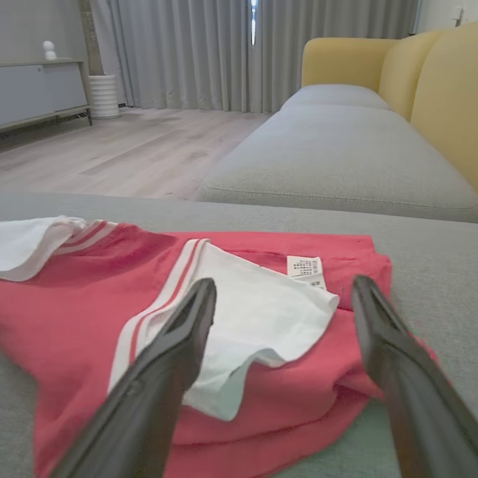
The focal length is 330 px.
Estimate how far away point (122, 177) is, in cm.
165.3
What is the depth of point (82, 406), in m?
0.15
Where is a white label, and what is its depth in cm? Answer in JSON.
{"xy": [303, 266], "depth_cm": 24.3}
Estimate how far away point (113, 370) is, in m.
0.16
